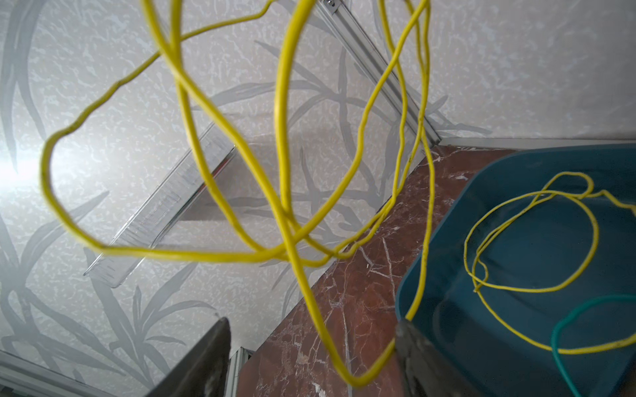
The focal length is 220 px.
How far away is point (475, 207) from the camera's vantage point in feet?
0.96

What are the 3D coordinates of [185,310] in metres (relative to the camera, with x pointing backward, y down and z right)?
(-0.576, 0.267, -0.318)

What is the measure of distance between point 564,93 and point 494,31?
0.376 feet

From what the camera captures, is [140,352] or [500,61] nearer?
[500,61]

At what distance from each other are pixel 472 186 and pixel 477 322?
0.15m

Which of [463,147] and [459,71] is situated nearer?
[459,71]

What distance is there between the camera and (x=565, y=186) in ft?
0.81

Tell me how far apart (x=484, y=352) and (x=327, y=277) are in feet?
1.06

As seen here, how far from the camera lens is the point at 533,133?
1.162 feet

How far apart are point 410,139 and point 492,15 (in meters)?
0.30

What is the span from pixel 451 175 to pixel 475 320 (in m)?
0.25

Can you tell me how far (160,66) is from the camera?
1.436 feet

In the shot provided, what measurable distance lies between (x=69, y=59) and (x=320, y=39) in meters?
0.47

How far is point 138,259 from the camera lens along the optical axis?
16.05 inches

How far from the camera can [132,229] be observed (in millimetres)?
392

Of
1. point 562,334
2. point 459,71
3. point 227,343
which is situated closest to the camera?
point 227,343

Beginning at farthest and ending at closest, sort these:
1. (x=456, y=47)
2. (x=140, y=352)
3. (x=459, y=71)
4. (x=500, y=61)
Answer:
(x=140, y=352) → (x=459, y=71) → (x=456, y=47) → (x=500, y=61)

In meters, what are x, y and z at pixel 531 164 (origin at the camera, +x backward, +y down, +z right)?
(-0.262, -0.039, 0.260)

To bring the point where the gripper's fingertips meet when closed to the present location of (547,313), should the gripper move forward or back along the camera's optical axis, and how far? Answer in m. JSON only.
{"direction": "forward", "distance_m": 0.118}

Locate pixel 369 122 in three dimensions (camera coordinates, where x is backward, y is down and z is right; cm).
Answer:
(-54.1, -17.6, 14.4)

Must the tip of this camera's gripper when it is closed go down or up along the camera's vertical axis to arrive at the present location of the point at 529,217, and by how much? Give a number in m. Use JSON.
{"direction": "up", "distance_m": 0.030}

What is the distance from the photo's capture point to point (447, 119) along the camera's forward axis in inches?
18.95

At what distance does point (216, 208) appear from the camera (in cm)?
52.7

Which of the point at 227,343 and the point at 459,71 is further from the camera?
the point at 459,71

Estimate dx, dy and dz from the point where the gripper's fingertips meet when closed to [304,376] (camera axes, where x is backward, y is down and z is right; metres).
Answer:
(-0.298, 0.240, -0.007)

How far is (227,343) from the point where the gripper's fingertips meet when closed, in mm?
32

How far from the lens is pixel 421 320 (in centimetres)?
27.6
